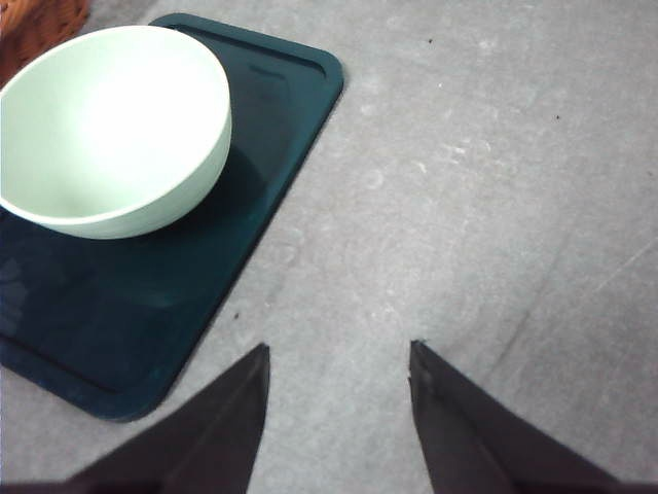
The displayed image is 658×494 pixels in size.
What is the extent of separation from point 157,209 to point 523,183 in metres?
0.21

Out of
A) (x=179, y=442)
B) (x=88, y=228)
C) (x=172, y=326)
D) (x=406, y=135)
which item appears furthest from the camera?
(x=406, y=135)

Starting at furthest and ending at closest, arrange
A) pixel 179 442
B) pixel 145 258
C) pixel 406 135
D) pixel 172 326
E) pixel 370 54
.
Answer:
pixel 370 54 > pixel 406 135 > pixel 145 258 > pixel 172 326 > pixel 179 442

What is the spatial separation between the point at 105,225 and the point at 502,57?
0.919 feet

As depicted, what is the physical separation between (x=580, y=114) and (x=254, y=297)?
23.8cm

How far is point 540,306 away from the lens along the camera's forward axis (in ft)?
0.82

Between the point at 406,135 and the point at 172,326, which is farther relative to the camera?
the point at 406,135

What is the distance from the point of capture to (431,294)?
256mm

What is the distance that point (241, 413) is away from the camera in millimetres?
95

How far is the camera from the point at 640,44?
0.33 m

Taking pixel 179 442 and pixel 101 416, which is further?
pixel 101 416

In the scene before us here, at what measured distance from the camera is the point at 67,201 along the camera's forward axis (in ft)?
0.89

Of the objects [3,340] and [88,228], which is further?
[3,340]

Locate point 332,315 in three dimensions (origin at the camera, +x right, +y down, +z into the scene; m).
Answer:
(-0.003, 0.038, 0.254)

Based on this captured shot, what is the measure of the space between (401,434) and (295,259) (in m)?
0.11

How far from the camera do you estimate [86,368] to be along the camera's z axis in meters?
0.25

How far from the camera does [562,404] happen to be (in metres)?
0.23

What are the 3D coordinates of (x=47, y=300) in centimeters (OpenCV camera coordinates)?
(-16.5, 3.1, 26.5)

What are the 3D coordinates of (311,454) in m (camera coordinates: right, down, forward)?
(-0.013, 0.100, 0.225)

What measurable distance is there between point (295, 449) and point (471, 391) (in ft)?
0.51

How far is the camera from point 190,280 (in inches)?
10.43

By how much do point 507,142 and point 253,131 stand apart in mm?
165

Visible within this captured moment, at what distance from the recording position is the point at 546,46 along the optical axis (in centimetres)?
33.2
